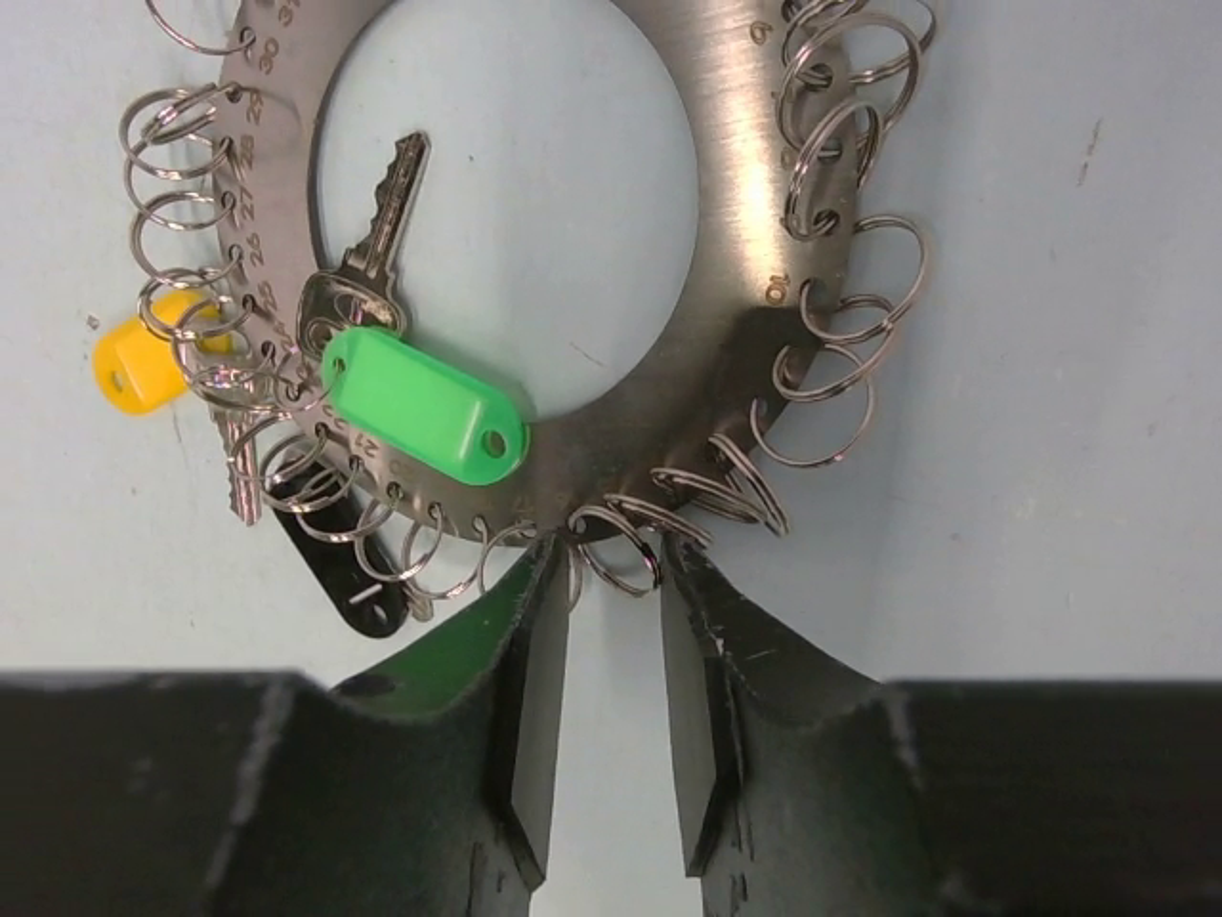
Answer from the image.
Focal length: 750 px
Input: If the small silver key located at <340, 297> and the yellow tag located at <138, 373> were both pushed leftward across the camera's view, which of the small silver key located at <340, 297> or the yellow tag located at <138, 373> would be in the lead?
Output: the yellow tag
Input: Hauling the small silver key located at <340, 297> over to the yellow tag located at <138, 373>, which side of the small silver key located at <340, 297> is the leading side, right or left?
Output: left
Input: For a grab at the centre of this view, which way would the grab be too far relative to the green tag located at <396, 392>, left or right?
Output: right
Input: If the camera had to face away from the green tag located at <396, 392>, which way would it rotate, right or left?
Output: right
